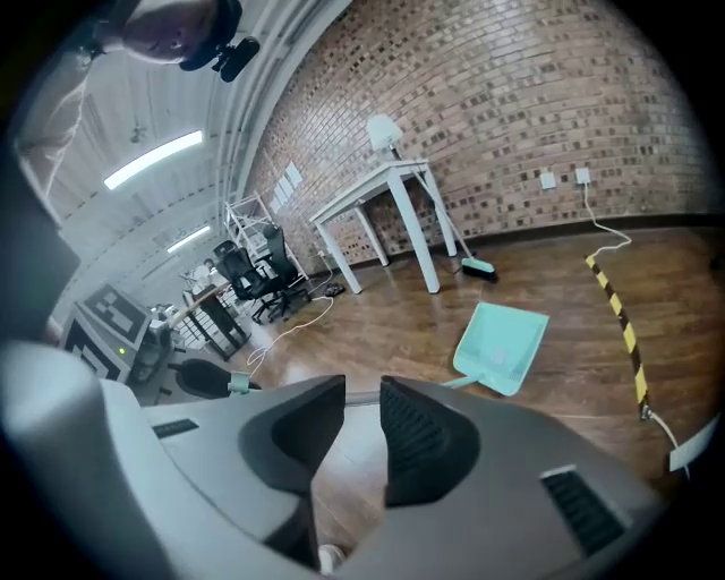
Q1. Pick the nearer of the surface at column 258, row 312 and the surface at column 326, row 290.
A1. The surface at column 326, row 290 is in front.

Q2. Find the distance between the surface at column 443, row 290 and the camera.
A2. Estimated at 0.937 metres.

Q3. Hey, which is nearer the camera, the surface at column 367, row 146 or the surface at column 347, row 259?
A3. the surface at column 367, row 146

